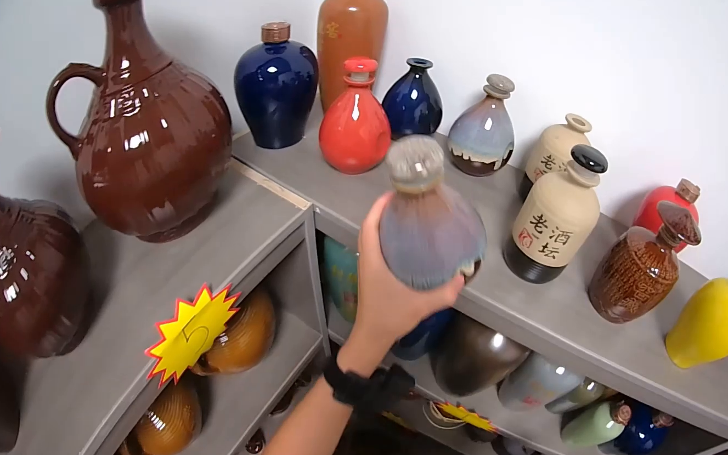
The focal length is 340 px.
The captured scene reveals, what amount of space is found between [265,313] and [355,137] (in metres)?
0.370

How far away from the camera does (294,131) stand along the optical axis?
0.571 m

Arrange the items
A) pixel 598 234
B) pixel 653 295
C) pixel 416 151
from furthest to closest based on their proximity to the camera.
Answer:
1. pixel 598 234
2. pixel 653 295
3. pixel 416 151

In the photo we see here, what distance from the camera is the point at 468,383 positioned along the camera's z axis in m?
0.581

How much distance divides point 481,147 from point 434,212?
264 millimetres

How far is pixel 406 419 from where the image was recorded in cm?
98.7

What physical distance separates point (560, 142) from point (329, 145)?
1.091 ft

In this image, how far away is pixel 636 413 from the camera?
43.3 centimetres

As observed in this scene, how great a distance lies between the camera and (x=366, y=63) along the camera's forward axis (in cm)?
41.2

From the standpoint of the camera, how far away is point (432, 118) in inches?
21.59

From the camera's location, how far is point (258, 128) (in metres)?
0.543

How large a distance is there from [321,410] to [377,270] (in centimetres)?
15.1

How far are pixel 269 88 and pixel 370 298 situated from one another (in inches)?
14.33

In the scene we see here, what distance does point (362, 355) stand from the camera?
30.7 centimetres

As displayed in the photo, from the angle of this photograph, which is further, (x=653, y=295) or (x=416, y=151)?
(x=653, y=295)

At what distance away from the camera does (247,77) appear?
18.40 inches

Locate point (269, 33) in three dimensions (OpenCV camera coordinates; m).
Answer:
(-0.155, -0.286, 0.433)

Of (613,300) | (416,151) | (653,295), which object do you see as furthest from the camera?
(613,300)

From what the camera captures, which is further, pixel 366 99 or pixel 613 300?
pixel 366 99

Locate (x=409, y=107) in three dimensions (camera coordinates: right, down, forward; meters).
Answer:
(0.071, -0.205, 0.547)

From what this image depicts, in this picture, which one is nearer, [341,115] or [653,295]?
[653,295]

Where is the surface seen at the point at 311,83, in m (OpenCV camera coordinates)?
(-0.093, -0.230, 0.506)

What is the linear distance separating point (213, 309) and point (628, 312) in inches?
19.88
